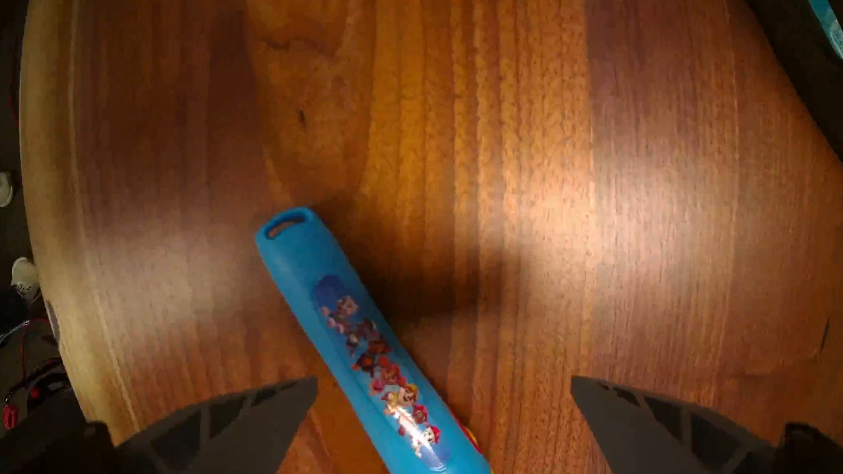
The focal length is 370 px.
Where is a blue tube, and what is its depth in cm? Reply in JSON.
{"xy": [381, 377], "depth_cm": 13.0}
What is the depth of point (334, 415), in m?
0.17
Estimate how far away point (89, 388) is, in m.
0.16
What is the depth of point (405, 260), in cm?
15.0
